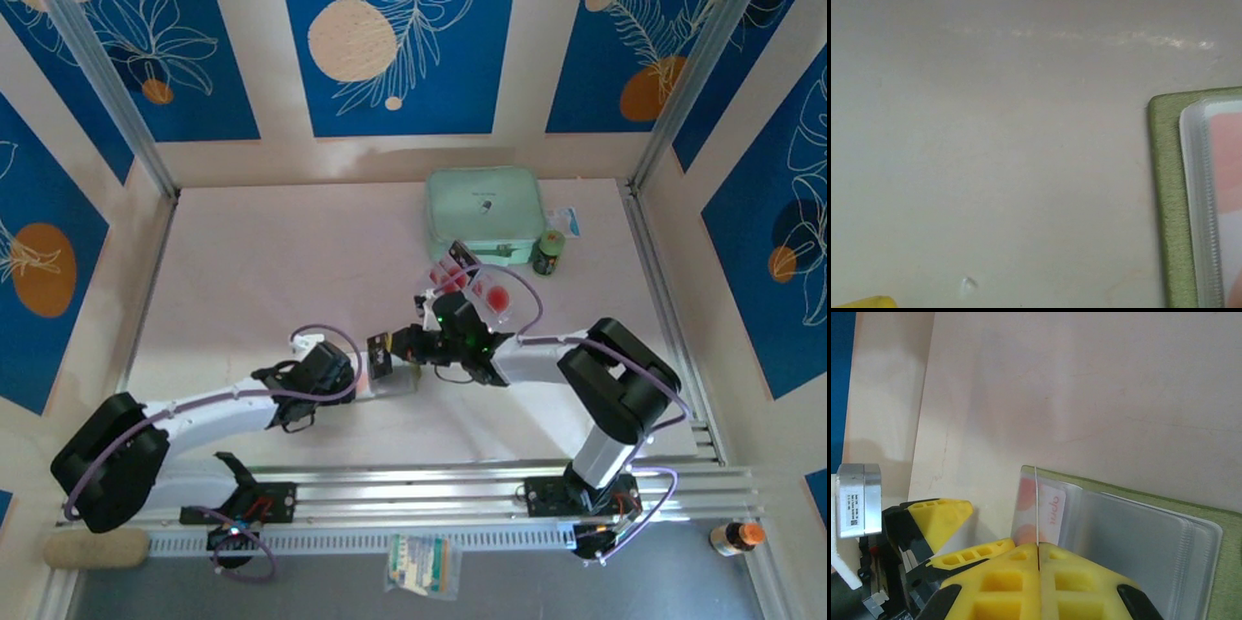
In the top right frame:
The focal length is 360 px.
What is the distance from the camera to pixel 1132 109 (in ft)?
0.364

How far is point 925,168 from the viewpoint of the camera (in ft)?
0.367

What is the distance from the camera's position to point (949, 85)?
4.56 inches

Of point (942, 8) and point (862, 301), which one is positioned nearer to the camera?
point (862, 301)

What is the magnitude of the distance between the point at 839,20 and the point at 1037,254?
9.5cm

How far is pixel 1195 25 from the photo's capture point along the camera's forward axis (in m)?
0.115

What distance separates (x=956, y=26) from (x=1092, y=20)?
0.140 ft

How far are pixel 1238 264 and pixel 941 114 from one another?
0.098m

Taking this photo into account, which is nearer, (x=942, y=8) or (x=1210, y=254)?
(x=1210, y=254)

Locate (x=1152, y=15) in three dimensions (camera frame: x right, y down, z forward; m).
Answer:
(0.037, -0.044, 0.116)

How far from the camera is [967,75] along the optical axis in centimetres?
11.6

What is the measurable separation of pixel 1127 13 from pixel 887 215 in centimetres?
9.7

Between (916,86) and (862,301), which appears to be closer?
(862,301)

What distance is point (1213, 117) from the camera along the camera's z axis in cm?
10.4

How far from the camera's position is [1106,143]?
0.110 m

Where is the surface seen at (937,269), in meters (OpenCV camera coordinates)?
(-0.029, 0.034, 0.107)

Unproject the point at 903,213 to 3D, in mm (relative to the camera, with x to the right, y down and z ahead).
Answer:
(-39, 18, 110)

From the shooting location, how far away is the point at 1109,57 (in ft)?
0.375

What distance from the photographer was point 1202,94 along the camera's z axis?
109 mm

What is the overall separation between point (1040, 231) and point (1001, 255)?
0.044 ft

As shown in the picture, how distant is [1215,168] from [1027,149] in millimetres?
56
